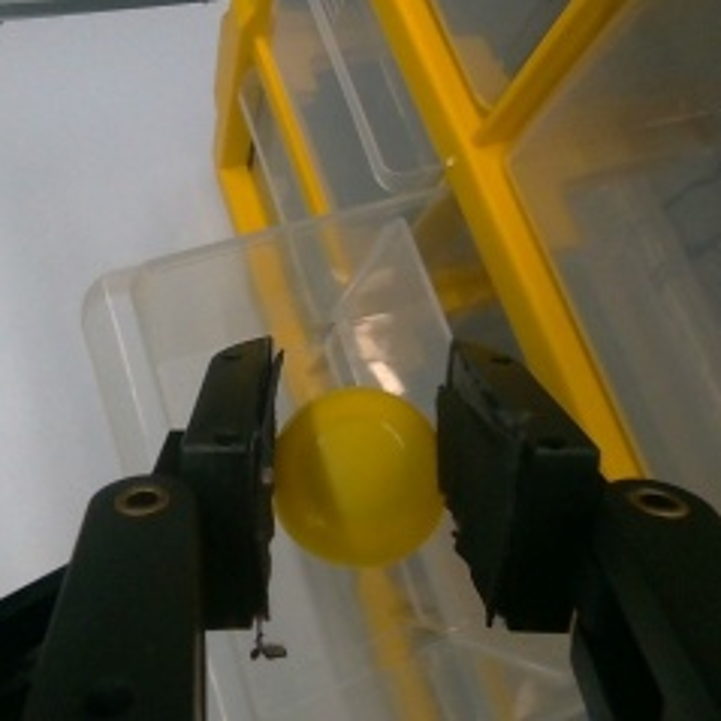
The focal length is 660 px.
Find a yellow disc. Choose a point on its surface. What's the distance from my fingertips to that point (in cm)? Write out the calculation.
Where the fingertips would meet: at (346, 396), depth ~ 11.2 cm
Yellow disc: at (354, 463), depth ~ 8.3 cm
Forward = object depth - fingertip depth = 8.3 - 11.2 = -2.9 cm
Right of the fingertips ~ -0.1 cm
Down from the fingertips ~ 0.7 cm
Distance = sqrt(forward**2 + right**2 + down**2) = sqrt((-2.9)**2 + (-0.1)**2 + 0.7**2) = 3.0 cm
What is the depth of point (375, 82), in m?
0.180
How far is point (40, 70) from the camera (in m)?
0.382
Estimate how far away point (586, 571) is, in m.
0.072
